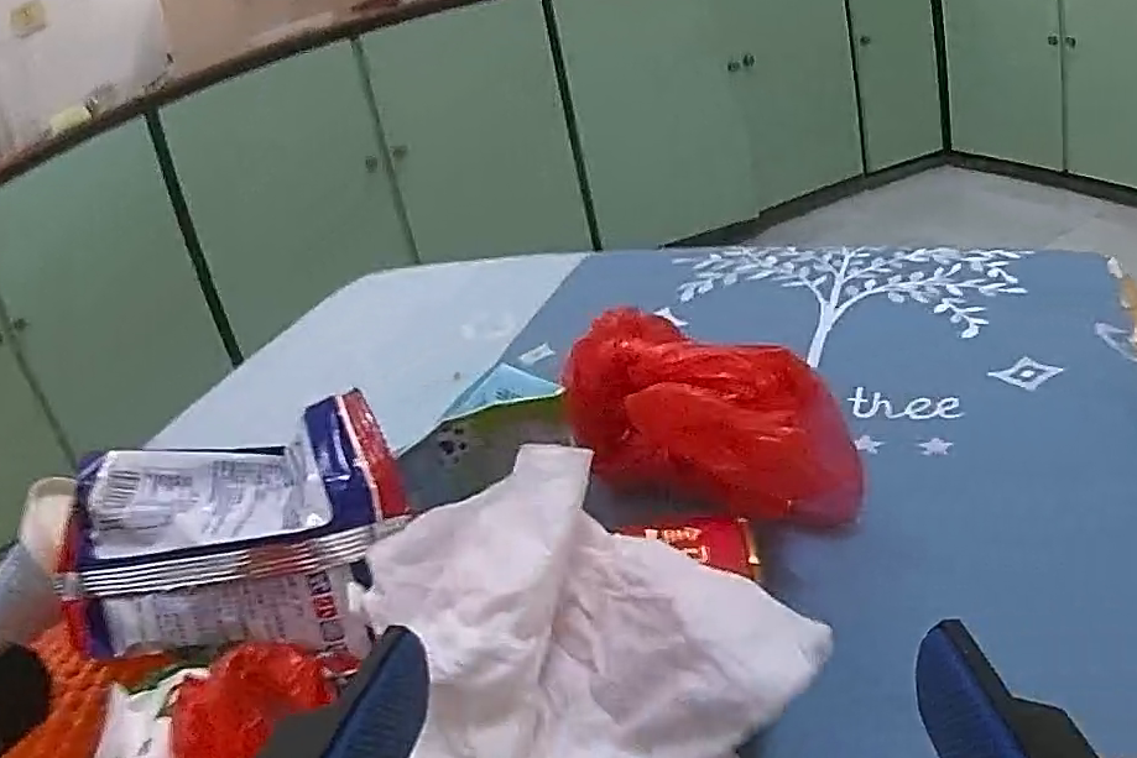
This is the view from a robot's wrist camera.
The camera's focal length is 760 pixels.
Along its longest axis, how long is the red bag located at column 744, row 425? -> 10.2 cm
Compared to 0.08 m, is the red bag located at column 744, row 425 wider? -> no
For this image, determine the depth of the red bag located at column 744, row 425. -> 21.1 cm
